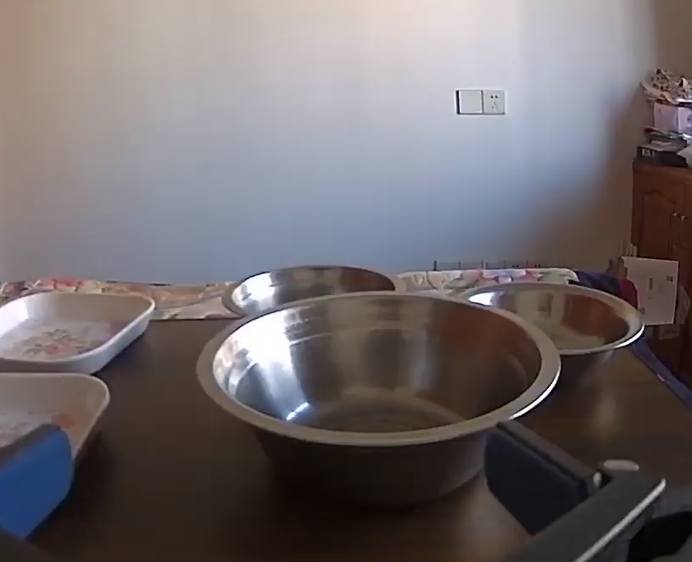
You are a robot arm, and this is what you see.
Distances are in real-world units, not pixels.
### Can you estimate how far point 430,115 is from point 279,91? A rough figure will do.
Around 0.5 meters, point to point.

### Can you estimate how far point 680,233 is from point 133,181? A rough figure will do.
Around 1.9 meters, point to point.

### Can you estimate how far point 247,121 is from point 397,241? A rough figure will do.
Around 0.7 meters, point to point.

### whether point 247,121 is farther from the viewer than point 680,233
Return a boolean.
true

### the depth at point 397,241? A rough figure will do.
Maybe 2.3 meters.

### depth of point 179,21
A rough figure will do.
About 2.1 meters.

